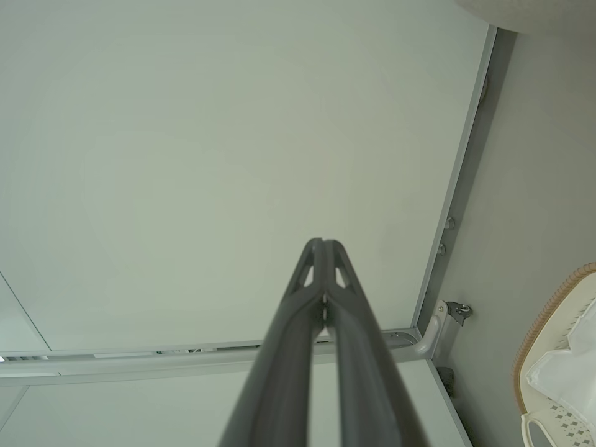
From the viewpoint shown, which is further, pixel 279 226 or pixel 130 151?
pixel 279 226

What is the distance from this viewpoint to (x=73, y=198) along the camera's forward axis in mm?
708

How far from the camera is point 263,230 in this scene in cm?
78.1

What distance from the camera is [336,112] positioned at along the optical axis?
2.119 feet

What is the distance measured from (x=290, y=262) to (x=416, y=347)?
1.489 feet

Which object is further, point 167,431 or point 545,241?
point 167,431

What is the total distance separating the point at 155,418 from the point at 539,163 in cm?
102.4

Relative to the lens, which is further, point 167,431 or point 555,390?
point 167,431

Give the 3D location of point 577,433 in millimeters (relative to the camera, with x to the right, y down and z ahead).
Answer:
(396, 298, 394)

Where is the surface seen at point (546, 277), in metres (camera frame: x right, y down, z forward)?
(0.471, 0.102, 0.547)

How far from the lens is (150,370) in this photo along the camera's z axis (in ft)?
2.858

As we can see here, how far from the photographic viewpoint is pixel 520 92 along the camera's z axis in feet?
1.958

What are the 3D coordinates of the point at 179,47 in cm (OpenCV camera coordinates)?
(-22.2, -32.9, 57.4)

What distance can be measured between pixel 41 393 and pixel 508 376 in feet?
3.780

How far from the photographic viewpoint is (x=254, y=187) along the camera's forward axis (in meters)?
0.722

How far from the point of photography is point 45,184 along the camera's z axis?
68.7 cm

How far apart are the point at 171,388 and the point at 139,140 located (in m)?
0.633

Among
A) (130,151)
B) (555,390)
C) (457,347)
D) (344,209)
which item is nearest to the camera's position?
(555,390)

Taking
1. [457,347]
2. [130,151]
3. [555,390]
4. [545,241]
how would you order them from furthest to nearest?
[457,347]
[130,151]
[545,241]
[555,390]

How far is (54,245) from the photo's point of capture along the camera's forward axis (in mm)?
769

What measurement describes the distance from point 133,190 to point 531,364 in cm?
81.8

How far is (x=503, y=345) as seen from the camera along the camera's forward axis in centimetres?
67.3

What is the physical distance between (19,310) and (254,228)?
2.230 feet
